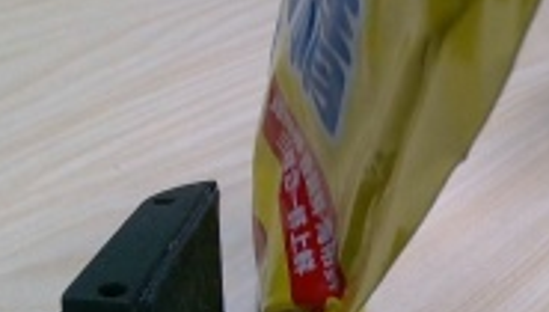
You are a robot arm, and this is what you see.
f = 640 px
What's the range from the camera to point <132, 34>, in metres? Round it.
0.34
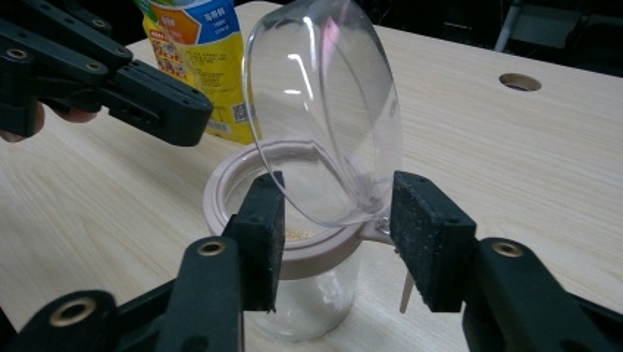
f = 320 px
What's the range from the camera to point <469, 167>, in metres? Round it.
0.29
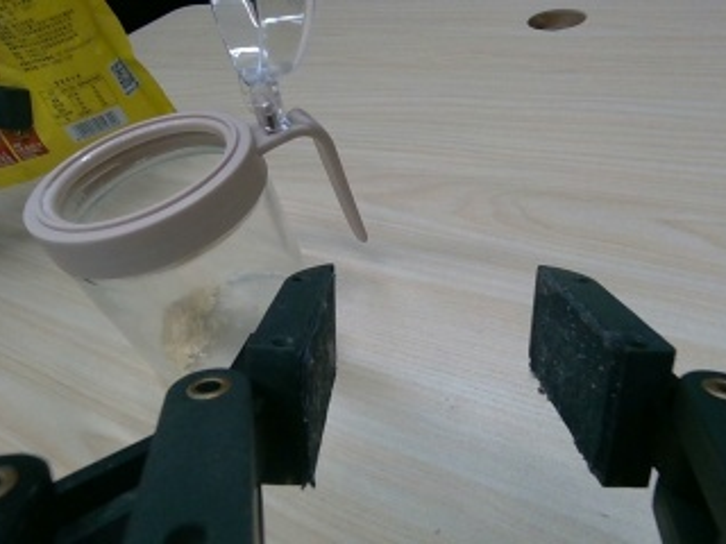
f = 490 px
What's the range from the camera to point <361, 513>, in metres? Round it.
0.17
